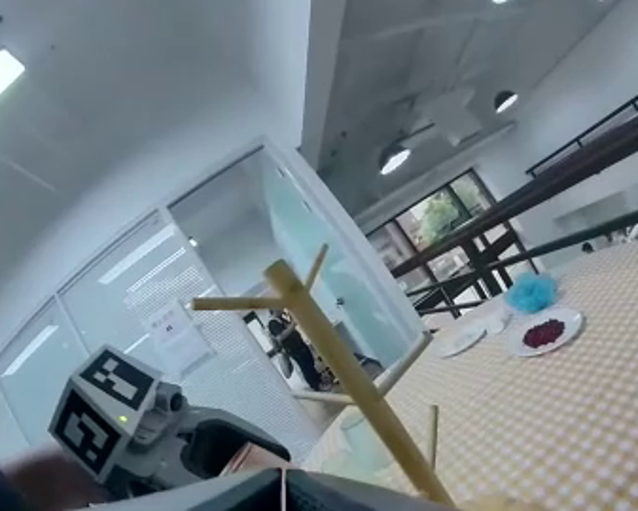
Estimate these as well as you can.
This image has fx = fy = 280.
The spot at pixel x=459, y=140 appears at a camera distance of 4.6 m.
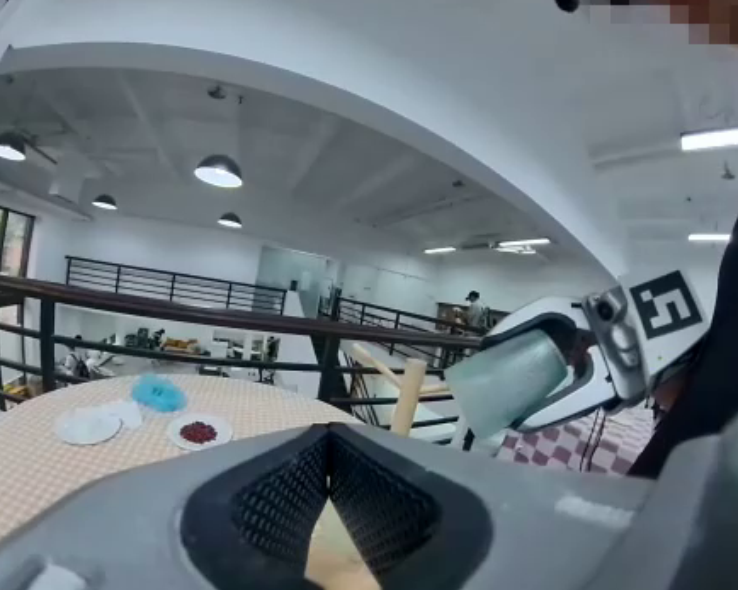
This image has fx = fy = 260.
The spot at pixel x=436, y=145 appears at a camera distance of 1.5 m.
